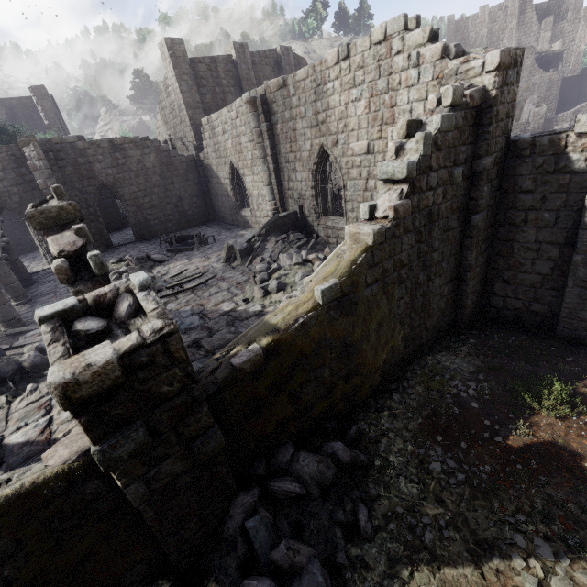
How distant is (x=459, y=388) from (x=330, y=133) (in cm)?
986

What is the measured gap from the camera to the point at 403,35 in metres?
8.12

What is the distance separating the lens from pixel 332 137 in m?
11.3

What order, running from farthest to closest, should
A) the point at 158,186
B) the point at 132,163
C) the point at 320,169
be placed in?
the point at 158,186 → the point at 132,163 → the point at 320,169

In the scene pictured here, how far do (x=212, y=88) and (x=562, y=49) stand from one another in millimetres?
55387

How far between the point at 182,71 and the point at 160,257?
13860 millimetres

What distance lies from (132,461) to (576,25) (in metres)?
79.3

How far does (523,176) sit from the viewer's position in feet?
26.5

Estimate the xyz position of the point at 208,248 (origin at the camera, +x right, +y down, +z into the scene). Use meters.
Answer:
(-4.79, -2.56, 16.58)

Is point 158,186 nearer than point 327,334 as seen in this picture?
No

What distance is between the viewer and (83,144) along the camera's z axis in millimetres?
17844

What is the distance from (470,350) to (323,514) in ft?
21.3

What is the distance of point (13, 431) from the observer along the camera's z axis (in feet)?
19.8

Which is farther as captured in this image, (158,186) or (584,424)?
(158,186)

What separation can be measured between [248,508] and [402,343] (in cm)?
541

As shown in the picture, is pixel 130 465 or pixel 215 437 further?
pixel 215 437

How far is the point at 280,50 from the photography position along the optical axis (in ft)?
77.5

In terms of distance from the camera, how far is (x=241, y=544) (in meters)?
4.90

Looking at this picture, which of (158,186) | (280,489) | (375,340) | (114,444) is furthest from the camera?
(158,186)

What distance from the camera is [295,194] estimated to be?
14562 mm

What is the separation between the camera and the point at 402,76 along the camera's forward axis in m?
8.56

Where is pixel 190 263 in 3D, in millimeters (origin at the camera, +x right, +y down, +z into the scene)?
(-5059, -1462, 14391)

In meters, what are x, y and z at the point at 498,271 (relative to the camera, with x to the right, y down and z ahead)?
(6.64, -0.70, 9.51)
